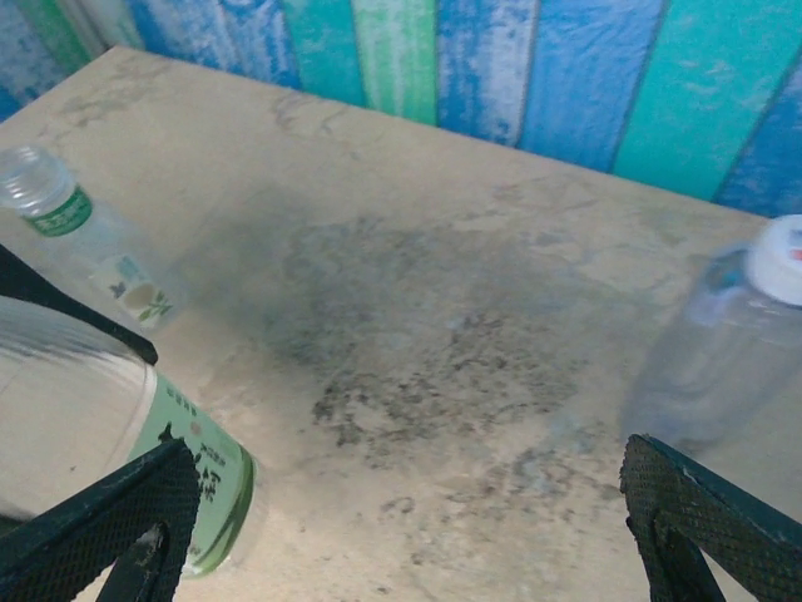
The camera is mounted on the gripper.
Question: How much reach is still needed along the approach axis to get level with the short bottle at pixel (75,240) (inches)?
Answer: 9.1 inches

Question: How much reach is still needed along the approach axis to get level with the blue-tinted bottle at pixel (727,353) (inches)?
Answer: 4.2 inches

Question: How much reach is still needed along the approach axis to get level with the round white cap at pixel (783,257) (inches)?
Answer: 3.8 inches

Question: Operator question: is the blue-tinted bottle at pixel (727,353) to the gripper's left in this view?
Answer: no

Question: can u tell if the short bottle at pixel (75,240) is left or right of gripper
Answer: left

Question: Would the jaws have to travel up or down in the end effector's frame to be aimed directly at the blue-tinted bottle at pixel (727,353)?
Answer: down

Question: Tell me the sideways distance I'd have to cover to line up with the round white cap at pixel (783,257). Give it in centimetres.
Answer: right 13.7 centimetres

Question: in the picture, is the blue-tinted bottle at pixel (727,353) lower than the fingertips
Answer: no

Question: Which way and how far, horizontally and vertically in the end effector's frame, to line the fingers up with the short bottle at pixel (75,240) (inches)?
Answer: left 8.7 inches, down 1.7 inches

